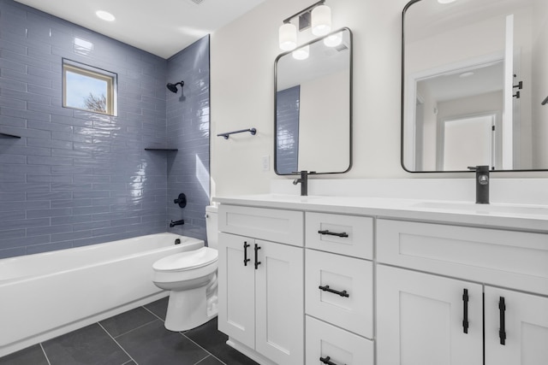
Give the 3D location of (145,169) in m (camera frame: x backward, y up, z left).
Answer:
(-2.90, 0.15, 1.46)

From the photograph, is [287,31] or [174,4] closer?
[287,31]

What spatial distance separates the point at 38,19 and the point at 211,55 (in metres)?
1.46

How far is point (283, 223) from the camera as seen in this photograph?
1253mm

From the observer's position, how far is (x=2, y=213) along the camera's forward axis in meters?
2.04

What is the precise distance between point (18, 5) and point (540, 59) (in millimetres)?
3524

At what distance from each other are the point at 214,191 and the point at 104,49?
1.84 m

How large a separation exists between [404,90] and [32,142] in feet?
9.47

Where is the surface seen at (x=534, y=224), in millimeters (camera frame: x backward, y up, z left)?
(-694, -114, -710)

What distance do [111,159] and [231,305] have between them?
2068mm

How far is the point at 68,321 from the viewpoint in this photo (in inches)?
70.4

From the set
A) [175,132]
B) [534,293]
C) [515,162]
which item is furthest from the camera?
[175,132]

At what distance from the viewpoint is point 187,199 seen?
2.81m

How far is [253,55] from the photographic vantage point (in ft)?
7.11

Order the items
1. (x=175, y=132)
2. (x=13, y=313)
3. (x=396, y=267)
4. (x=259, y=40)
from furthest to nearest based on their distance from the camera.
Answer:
(x=175, y=132) → (x=259, y=40) → (x=13, y=313) → (x=396, y=267)

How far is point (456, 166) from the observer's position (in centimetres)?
127

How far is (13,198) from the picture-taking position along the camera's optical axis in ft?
6.84

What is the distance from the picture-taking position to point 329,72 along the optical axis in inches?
66.8

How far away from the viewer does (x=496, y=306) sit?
2.47ft

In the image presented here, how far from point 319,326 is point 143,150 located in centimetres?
264

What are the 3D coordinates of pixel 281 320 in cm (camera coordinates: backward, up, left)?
(-124, -67, -4)

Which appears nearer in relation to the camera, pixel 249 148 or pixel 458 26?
pixel 458 26

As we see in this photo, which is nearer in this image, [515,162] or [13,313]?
[515,162]
